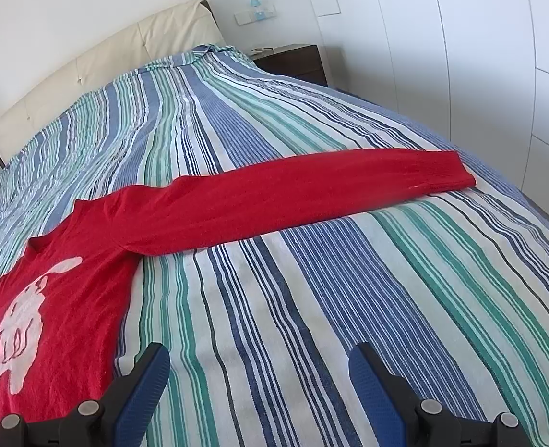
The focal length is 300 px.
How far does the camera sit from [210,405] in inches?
5.76

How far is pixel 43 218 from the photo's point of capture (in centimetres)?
54.2

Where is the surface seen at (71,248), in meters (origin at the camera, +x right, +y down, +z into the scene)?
(-0.284, 0.024, 0.345)

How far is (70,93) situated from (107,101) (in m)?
0.346

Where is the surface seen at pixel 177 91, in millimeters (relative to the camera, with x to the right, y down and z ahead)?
(-406, -592, 1159)

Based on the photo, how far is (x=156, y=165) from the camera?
1.514ft

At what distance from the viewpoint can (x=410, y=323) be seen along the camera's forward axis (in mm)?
153

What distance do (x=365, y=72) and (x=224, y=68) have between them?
78.1cm

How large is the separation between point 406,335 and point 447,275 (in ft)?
0.170

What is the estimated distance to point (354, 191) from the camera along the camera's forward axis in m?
0.253

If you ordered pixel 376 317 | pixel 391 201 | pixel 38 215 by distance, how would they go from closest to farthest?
1. pixel 376 317
2. pixel 391 201
3. pixel 38 215

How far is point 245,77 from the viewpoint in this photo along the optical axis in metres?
0.895

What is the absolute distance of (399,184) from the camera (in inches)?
9.56

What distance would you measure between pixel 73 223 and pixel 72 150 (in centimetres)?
100.5

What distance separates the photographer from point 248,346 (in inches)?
6.73

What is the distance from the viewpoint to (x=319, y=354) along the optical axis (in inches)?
6.20

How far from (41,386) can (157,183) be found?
312 mm

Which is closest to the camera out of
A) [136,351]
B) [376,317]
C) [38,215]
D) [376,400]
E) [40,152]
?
[376,400]

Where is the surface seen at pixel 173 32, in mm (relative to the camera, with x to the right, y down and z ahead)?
(-531, -1092, 1337)

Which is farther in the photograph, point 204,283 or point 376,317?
point 204,283

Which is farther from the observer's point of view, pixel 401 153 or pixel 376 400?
pixel 401 153

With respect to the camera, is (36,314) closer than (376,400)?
No

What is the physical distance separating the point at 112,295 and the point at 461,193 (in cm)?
33.0
